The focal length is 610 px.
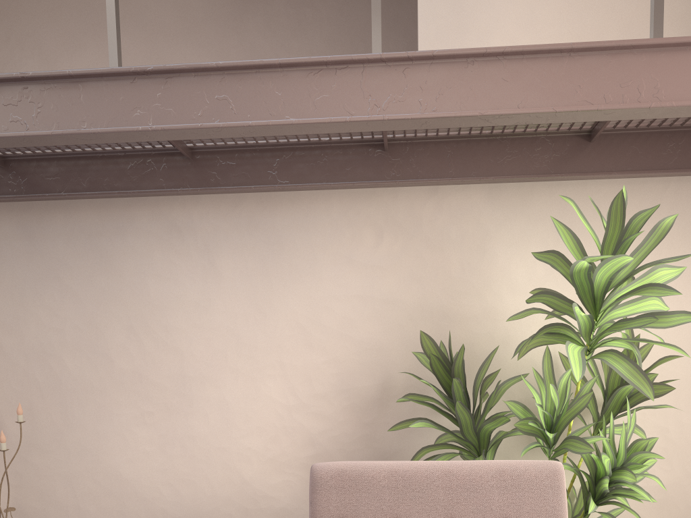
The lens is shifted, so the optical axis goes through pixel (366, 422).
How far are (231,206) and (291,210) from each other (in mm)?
270

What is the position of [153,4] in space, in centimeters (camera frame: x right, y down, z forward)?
(-154, -304, 444)

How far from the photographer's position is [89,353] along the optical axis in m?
2.84

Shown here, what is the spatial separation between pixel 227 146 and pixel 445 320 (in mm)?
1221

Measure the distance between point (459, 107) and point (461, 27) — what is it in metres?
1.04

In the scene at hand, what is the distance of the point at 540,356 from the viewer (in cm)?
270

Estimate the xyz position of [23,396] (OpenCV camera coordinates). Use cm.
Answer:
(-162, -12, 289)

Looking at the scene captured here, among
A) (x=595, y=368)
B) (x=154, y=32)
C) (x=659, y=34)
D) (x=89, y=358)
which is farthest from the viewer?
(x=154, y=32)

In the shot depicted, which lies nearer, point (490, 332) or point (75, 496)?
point (490, 332)

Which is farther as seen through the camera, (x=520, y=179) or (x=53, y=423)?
(x=53, y=423)

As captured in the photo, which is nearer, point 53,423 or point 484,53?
point 484,53

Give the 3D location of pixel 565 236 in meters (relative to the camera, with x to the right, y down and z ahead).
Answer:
(0.66, -0.61, 2.02)

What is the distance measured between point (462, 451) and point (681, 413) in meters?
1.01

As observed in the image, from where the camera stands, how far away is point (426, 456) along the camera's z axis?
278 cm

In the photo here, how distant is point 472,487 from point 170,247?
5.95 ft

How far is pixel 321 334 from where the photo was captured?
9.06 ft

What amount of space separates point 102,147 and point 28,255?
2.01ft

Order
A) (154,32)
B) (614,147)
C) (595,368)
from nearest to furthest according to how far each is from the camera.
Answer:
(595,368) → (614,147) → (154,32)

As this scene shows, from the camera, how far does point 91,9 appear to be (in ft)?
14.7

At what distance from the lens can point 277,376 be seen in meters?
2.79

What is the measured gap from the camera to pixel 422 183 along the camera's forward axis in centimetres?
264

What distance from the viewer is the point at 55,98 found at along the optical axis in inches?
80.5

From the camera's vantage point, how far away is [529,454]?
275 centimetres
